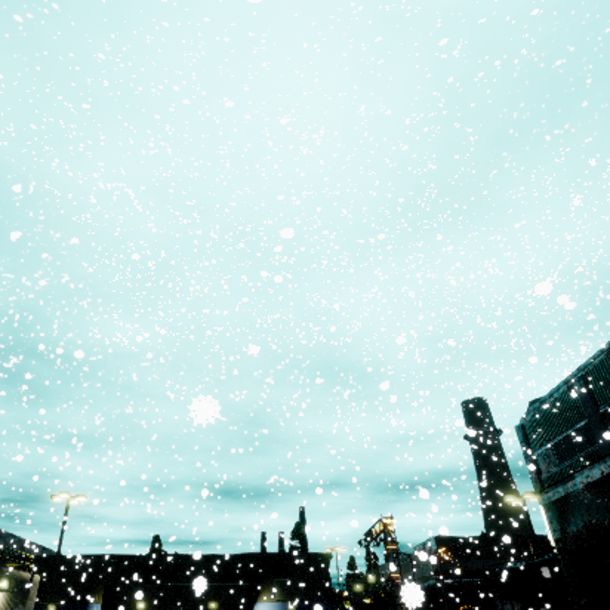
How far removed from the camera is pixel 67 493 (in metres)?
30.3

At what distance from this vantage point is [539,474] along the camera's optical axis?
115 ft

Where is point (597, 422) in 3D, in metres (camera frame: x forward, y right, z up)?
(29.30, 16.77, -7.11)

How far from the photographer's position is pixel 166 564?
58812mm

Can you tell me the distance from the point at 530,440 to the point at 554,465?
281 cm

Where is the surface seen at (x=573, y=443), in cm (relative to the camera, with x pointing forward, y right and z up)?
(3181, 1685, -910)

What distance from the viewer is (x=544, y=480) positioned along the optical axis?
34532 mm

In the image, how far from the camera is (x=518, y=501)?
3582cm

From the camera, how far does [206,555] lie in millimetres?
59356

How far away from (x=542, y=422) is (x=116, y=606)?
156 ft

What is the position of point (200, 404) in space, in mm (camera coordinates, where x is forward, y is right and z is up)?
(2163, -506, -483)

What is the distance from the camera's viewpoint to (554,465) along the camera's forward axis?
3367 cm

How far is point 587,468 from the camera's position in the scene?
7036 millimetres

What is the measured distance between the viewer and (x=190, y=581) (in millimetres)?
58016
